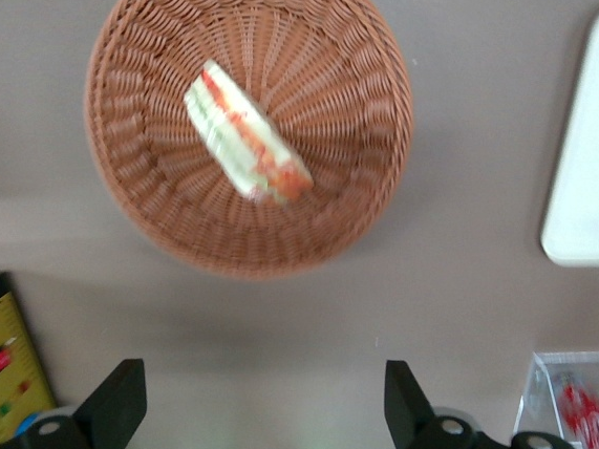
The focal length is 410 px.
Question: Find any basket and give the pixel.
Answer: (138, 204)

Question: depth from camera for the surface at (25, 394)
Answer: ~0.487 m

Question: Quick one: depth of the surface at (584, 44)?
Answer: ~0.385 m

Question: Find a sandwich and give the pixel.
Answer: (247, 148)

